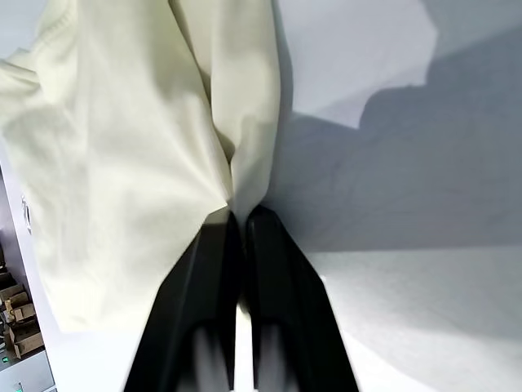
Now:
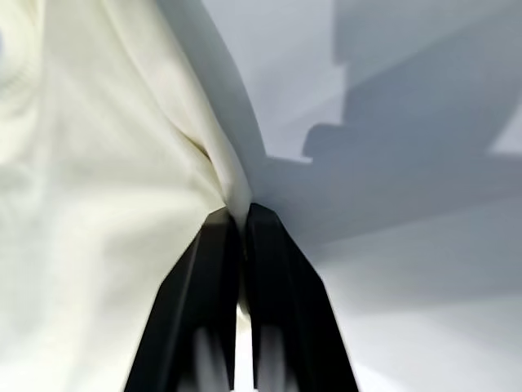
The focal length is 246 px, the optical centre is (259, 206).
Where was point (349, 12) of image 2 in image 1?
out of view
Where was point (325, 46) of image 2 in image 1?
out of view
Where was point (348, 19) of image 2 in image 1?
out of view
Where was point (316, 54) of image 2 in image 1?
out of view
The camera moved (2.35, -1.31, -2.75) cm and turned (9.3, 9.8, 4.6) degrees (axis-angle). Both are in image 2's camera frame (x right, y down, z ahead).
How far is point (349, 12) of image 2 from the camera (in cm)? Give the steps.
In image 1: out of view, so can't triangulate
Estimated depth ≈ 6.5 cm
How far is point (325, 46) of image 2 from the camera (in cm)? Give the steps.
In image 1: out of view, so can't triangulate
Estimated depth ≈ 7.0 cm
